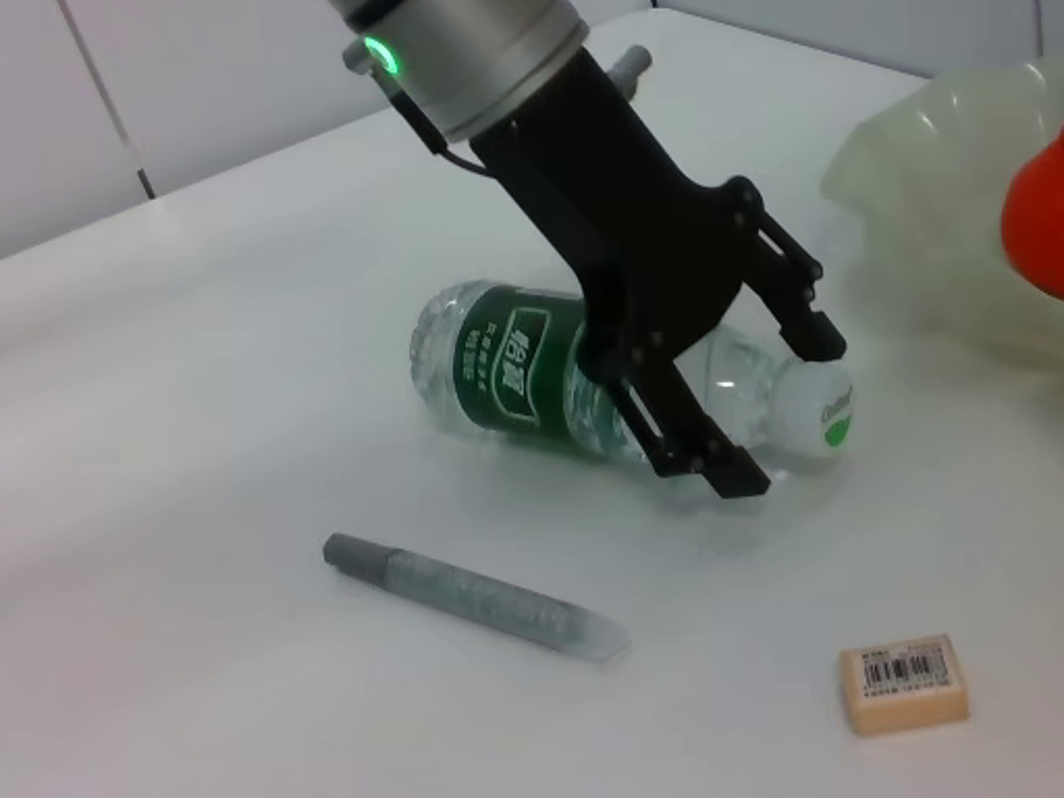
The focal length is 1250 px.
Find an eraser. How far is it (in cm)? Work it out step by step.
Pixel: (907, 684)
Opposite edges: (847, 694), (962, 676)
Size in pixels = √((962 − 847)² + (694 − 676)²) = 116 px
Real size ≈ 3.2 cm
Distance from the camera = focal length × real size / size in pixels = 1250 × 3.2 / 116 = 34.5 cm
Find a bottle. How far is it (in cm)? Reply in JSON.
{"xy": [491, 346], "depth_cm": 47.7}
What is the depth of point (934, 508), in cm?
42.6
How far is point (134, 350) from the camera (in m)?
0.66
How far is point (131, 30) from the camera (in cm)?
83.3
